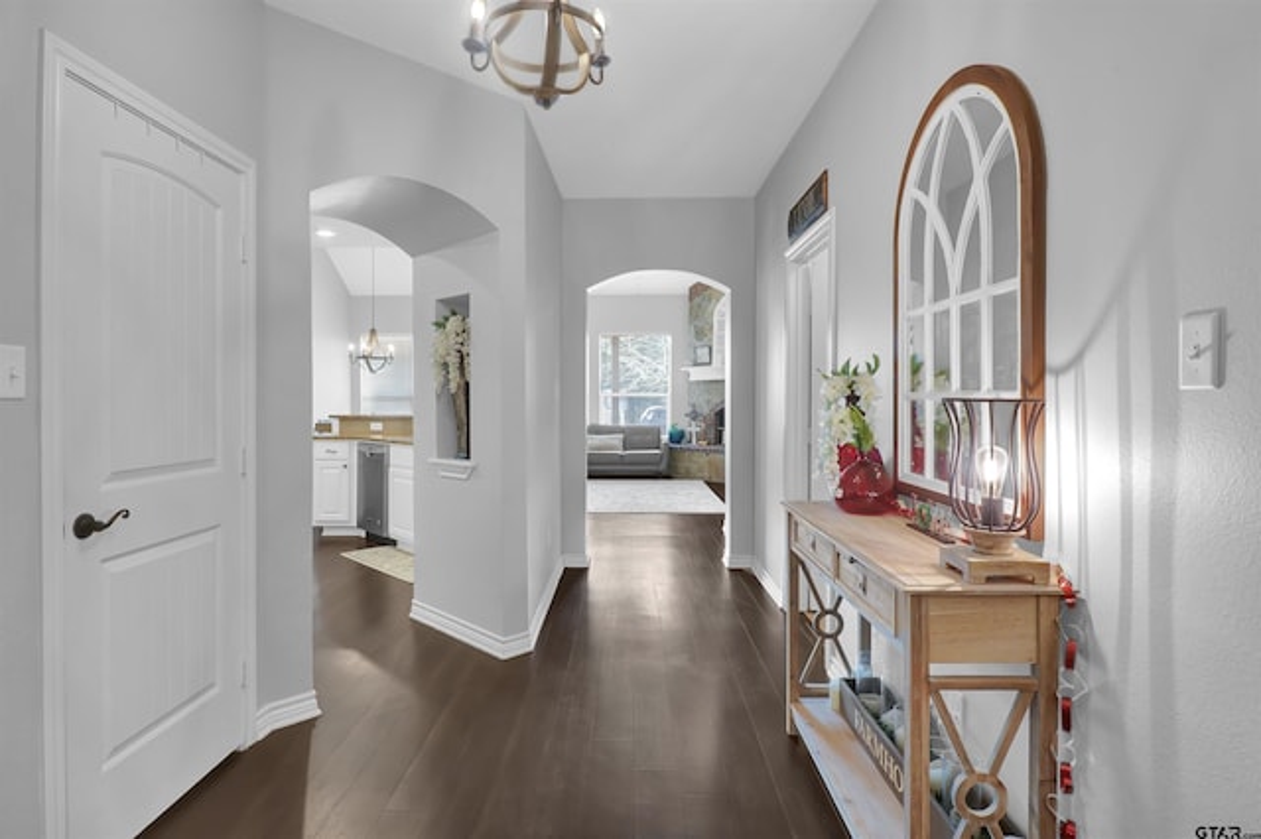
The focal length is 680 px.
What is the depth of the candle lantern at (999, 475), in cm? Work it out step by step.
Opposite edges: (992, 397), (992, 553)
Real size ≈ 35.7 cm
Size in the image = 553 - 397 = 156 px
Distance from the camera = focal length * real size / size in the image = 680 * 35.7 / 156 = 155.6 cm
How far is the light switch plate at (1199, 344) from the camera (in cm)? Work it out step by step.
Opposite edges: (1201, 310), (1201, 390)
Real size ≈ 13.5 cm
Size in the image = 390 - 310 = 80 px
Distance from the camera = focal length * real size / size in the image = 680 * 13.5 / 80 = 114.8 cm
